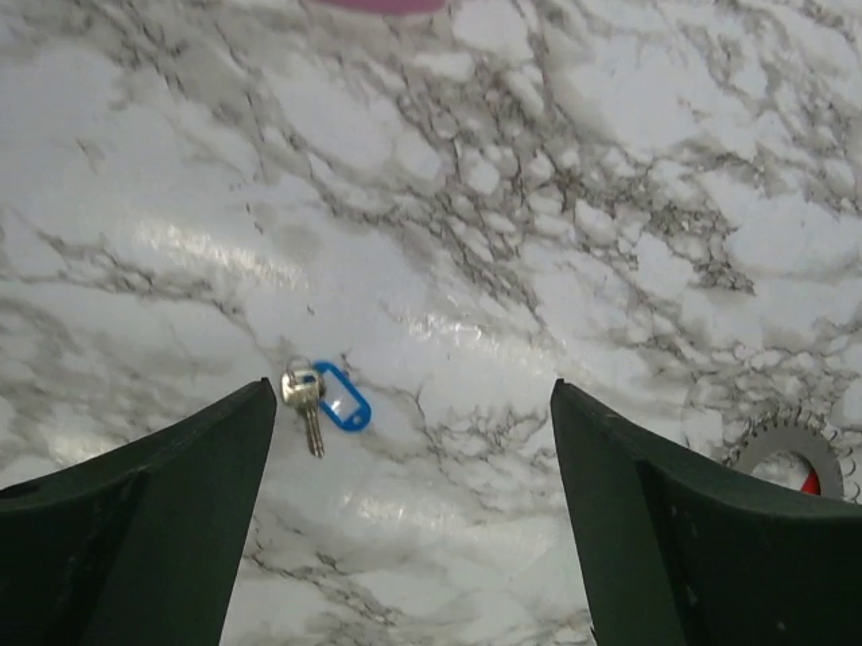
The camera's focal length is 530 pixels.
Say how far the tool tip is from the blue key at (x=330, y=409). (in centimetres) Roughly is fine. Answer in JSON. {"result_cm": 17}
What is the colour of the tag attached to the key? Blue
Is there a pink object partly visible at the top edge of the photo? Yes, there is.
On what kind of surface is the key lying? A white and grey marble-patterned surface
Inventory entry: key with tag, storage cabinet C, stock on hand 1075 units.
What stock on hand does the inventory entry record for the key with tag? 1075 units
